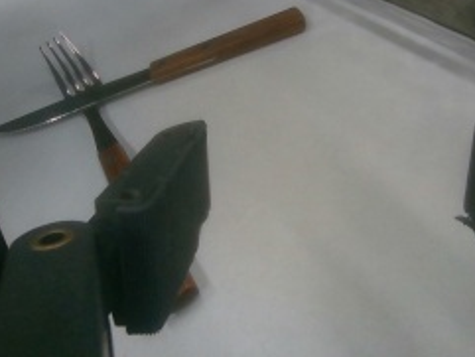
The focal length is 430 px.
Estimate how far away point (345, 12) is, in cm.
26.5
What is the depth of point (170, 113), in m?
0.245
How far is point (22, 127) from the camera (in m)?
0.258
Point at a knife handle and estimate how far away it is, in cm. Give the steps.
Position in the image: (280, 26)
Endpoints: (149, 75), (303, 17)
Apparent span = sqrt((303 - 149)^2 + (75 - 17)^2) = 165 px
Physical span ≈ 9.8 cm
Distance from the camera = focal length * physical span / apparent span = 430 * 9.8 / 165 = 25.5 cm
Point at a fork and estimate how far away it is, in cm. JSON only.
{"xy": [73, 75], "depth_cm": 27.8}
